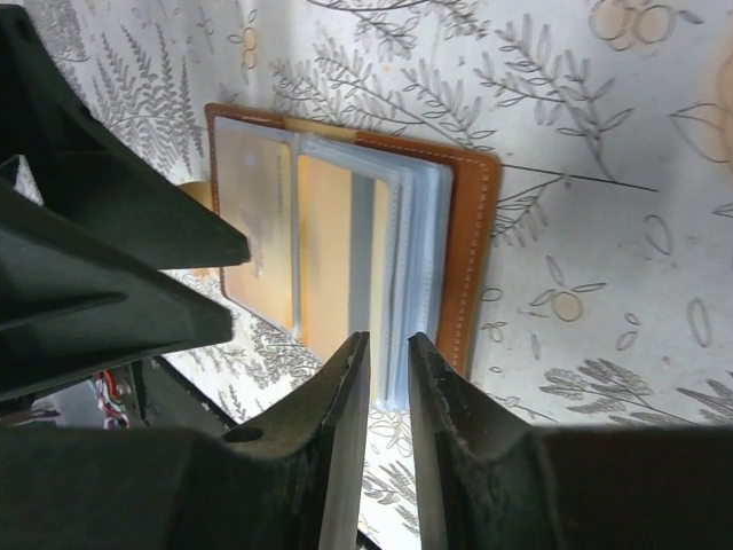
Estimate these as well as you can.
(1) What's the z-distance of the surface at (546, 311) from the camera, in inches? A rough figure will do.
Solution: Close to 6 inches.
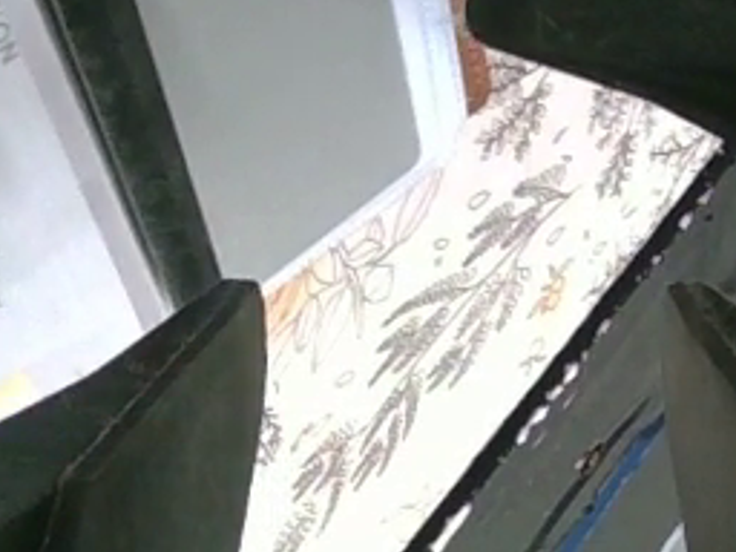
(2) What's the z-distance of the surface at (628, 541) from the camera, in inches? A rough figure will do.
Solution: Close to 15 inches.
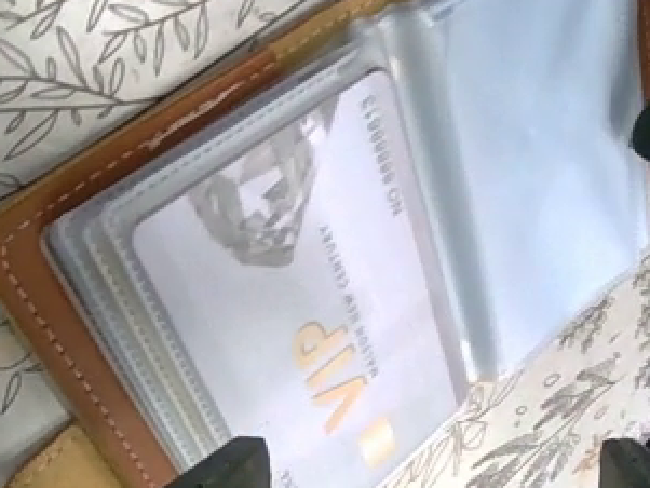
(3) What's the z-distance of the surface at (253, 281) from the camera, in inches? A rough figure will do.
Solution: Close to 6 inches.
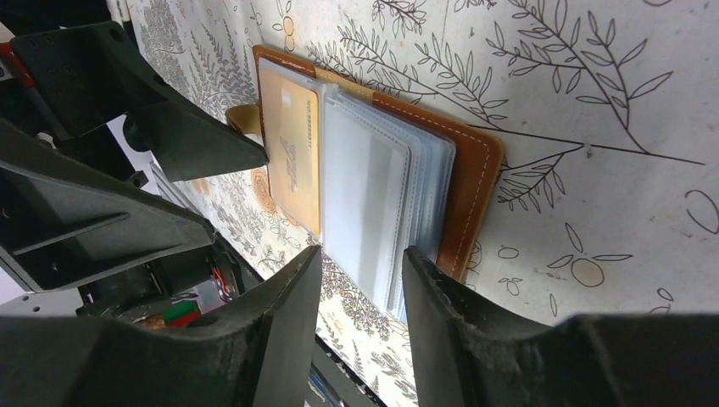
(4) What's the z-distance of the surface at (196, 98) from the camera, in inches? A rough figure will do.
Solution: Close to 13 inches.
